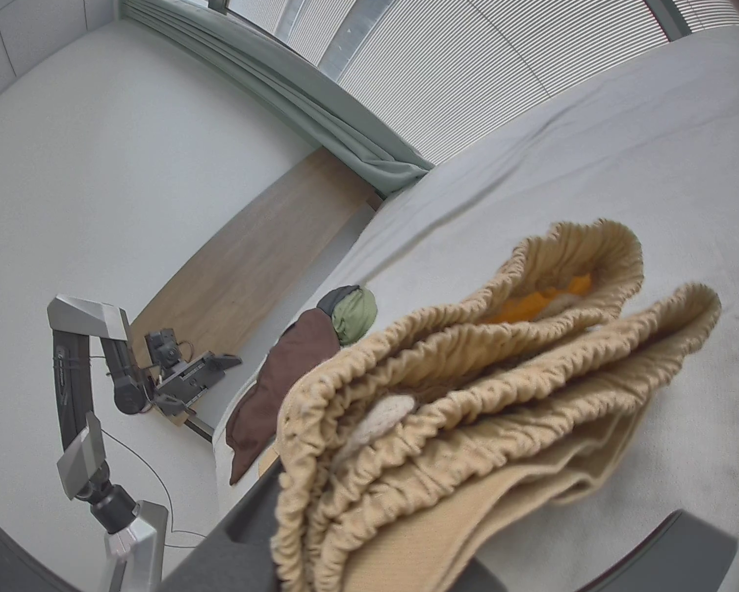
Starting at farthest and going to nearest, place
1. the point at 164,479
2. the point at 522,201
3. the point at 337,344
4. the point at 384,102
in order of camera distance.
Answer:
the point at 384,102
the point at 164,479
the point at 337,344
the point at 522,201

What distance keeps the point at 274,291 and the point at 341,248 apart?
0.40 m

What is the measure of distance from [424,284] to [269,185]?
0.98 m

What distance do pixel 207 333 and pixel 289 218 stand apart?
619 mm

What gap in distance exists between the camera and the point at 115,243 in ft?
2.32

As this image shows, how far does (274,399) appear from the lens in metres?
0.46

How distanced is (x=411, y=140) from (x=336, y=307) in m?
1.01

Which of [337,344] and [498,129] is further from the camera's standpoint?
[498,129]

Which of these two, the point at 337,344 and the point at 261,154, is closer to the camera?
the point at 337,344

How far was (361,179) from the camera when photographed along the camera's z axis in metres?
1.37

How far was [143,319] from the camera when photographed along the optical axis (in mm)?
713

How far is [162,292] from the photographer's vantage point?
0.77 metres

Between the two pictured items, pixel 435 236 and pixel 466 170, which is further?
pixel 466 170

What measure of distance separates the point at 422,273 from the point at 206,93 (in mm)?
1532

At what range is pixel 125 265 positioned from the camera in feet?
2.37

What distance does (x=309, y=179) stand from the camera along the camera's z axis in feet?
3.94

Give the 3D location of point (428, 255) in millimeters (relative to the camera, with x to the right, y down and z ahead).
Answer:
(121, -82, 517)

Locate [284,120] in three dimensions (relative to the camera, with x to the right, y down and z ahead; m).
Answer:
(-0.431, -0.974, 1.192)

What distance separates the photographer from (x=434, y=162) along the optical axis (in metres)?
1.19

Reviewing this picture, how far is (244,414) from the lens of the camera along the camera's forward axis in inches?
19.42

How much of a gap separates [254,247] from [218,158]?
0.51 metres

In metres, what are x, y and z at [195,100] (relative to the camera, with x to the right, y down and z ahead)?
(-0.869, -1.071, 0.969)

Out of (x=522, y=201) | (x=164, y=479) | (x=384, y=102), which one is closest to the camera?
(x=522, y=201)
